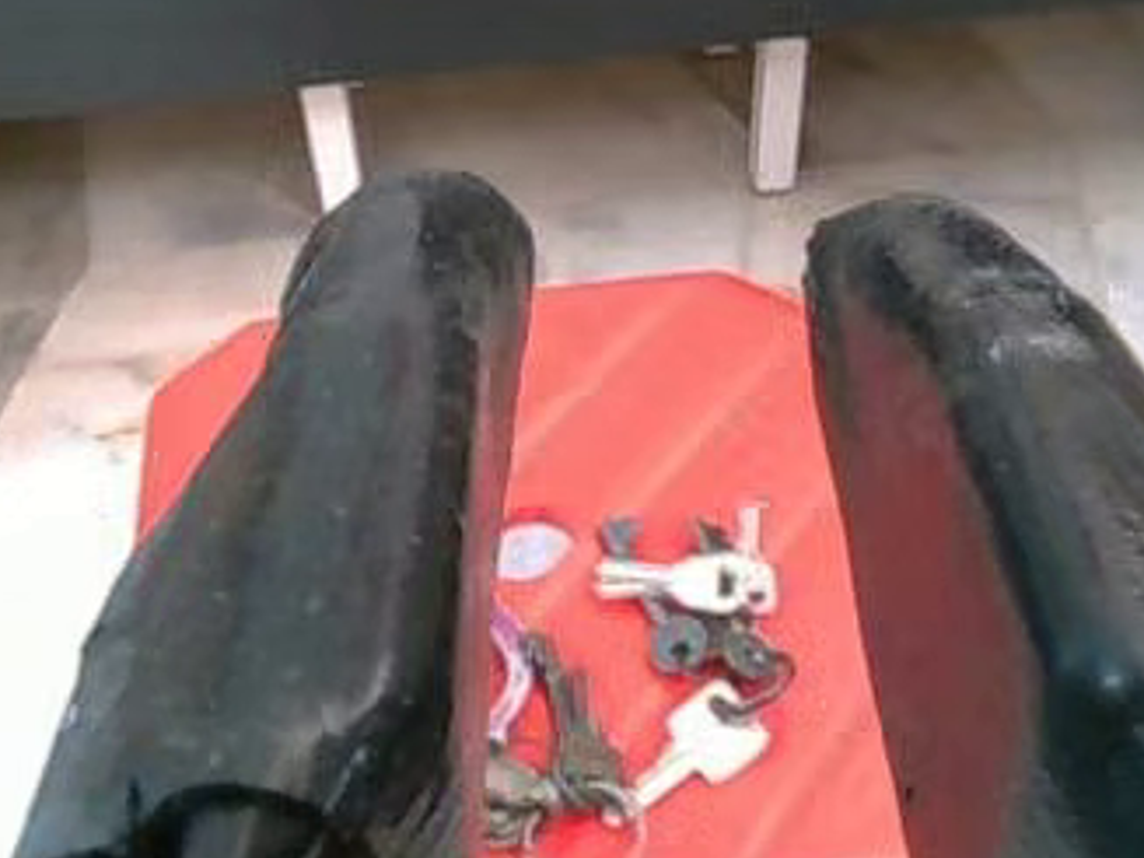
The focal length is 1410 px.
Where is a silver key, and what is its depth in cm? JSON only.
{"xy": [708, 744], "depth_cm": 40.1}
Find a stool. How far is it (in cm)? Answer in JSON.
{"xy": [666, 383], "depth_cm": 52.0}
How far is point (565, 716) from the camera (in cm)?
40.9
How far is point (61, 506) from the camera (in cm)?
105.5
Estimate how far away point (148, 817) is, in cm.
6.5
